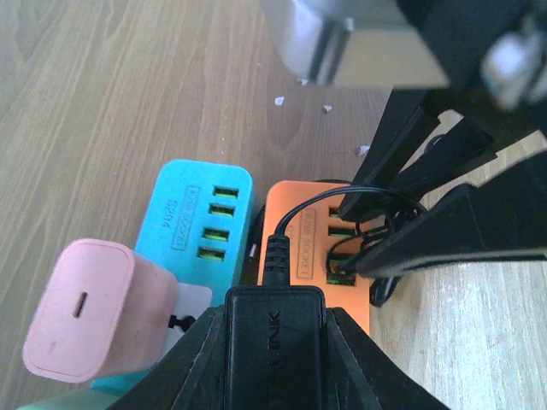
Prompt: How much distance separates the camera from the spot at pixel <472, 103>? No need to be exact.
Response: Around 4 in.

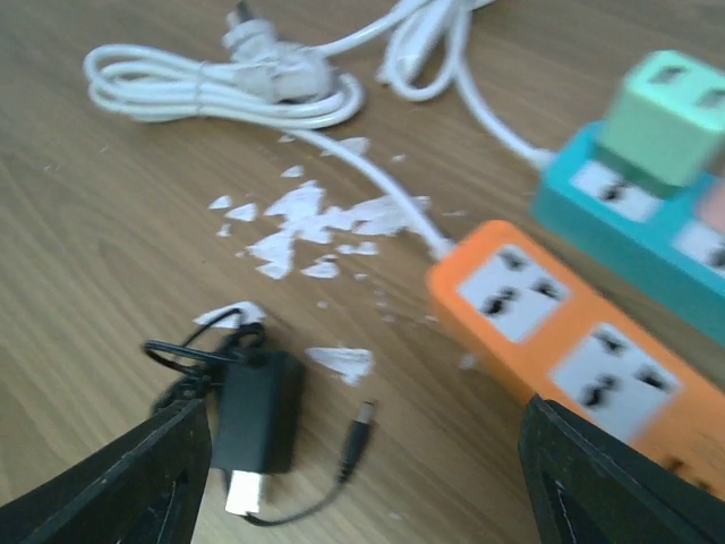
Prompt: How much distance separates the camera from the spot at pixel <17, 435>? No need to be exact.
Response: Around 9 in.

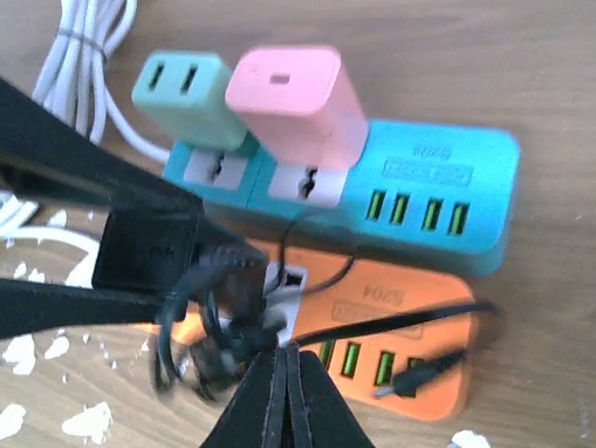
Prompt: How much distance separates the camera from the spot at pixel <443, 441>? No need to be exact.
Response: Around 7 in.

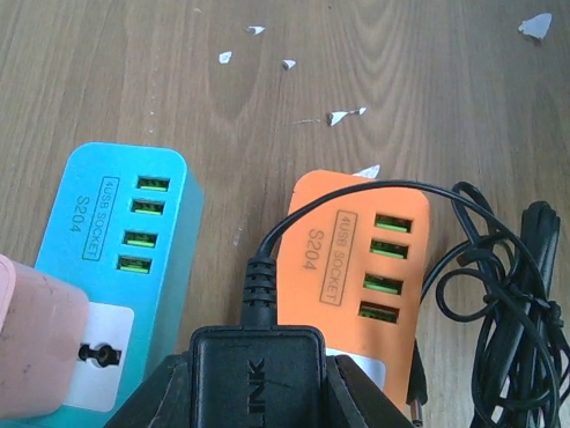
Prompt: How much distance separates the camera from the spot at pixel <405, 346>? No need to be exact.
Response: Around 6 in.

